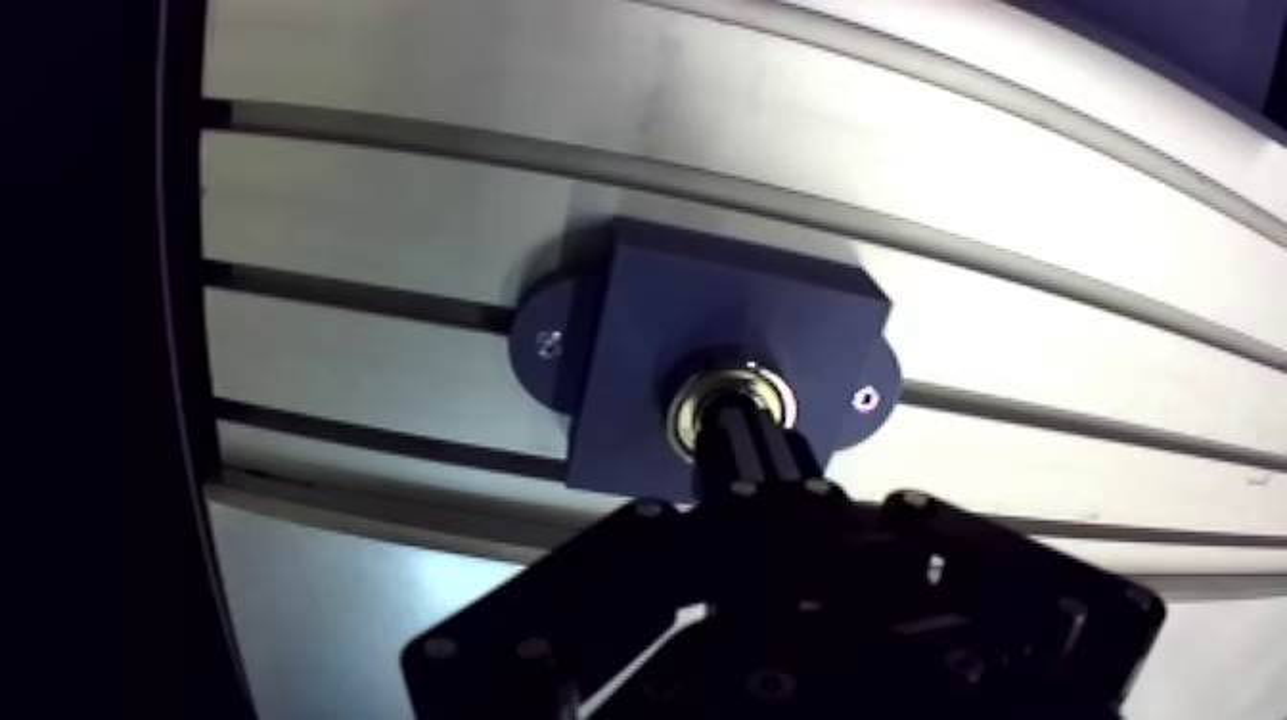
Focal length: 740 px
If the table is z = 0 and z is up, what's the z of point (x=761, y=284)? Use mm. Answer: 23
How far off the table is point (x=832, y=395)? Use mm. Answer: 24
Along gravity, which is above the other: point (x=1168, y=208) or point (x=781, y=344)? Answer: point (x=781, y=344)
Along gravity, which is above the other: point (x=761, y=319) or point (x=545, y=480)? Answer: point (x=761, y=319)
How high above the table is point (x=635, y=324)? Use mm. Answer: 24
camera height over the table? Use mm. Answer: 192
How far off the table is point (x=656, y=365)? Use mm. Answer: 24
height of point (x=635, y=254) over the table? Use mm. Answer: 24
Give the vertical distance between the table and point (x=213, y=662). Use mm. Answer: 17
